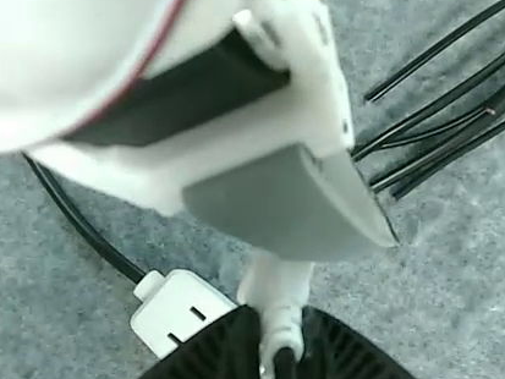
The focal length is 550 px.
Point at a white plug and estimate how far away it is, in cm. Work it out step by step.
Pixel: (181, 305)
Edge pixels: (134, 331), (205, 281)
Size in the image = √((205 − 134)² + (331 − 281)²) = 87 px
Actual size ≈ 3.0 cm
Depth = focal length × actual size ÷ size in the image = 550 × 3.0 ÷ 87 = 19.0 cm
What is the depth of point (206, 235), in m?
0.218
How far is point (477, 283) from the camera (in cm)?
22.5
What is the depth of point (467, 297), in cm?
22.4
